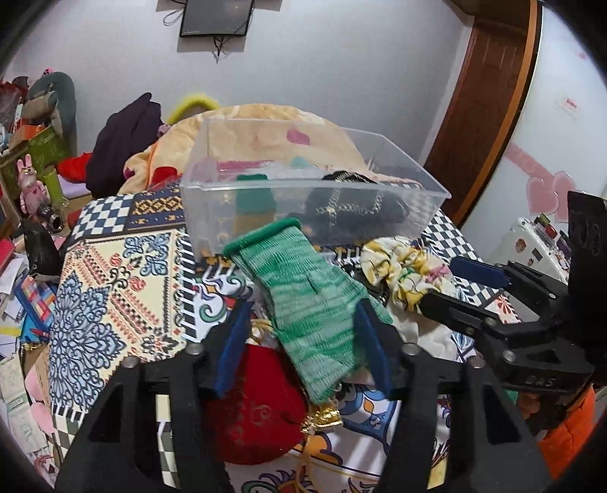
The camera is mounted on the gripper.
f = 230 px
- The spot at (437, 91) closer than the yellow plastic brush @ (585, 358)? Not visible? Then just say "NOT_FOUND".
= NOT_FOUND
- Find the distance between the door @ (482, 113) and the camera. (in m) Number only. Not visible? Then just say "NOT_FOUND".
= 1.343
